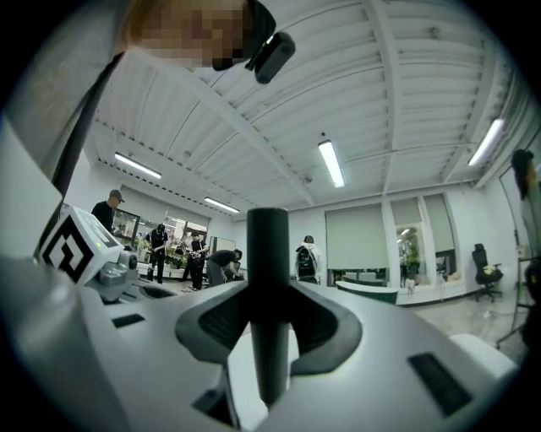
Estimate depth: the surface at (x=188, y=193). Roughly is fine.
I'd say 375 centimeters.
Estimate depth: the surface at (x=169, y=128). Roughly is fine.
I'd say 154 centimeters.
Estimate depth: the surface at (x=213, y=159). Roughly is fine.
I'd say 234 centimeters.
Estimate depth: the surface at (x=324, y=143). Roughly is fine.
I'd say 148 centimeters.
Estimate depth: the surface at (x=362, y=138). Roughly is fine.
I'd say 158 centimeters.
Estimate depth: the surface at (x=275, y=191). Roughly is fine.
I'd say 341 centimeters.
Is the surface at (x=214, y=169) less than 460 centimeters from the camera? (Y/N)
Y
